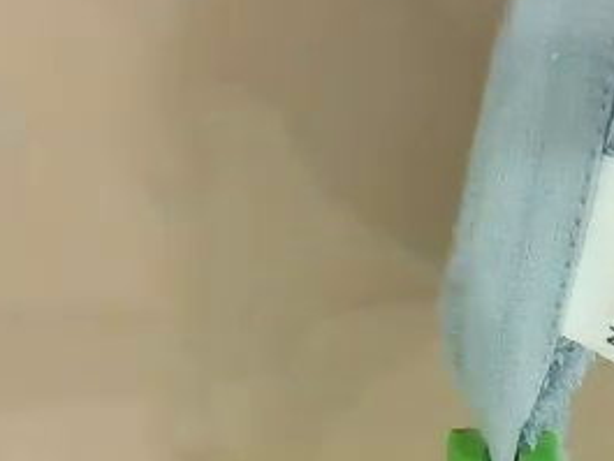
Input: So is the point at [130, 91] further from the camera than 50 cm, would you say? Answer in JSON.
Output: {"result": false}
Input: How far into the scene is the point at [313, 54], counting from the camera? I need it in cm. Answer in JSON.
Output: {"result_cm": 22.0}
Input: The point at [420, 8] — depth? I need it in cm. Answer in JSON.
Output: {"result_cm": 21.3}
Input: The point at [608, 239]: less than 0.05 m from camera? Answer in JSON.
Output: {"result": false}
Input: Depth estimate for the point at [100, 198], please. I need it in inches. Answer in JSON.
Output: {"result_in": 9.4}
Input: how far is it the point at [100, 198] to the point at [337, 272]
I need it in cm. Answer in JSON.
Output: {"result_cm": 7.2}
